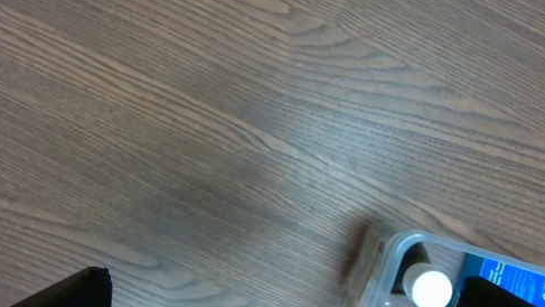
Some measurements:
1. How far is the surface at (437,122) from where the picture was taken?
36.7 centimetres.
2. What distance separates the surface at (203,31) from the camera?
35.7 centimetres.
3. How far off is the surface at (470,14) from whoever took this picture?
36.6 centimetres.
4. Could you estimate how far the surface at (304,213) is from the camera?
36.4 centimetres.
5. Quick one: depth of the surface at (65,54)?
35.3 centimetres.
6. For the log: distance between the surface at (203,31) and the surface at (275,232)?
20.9 centimetres.
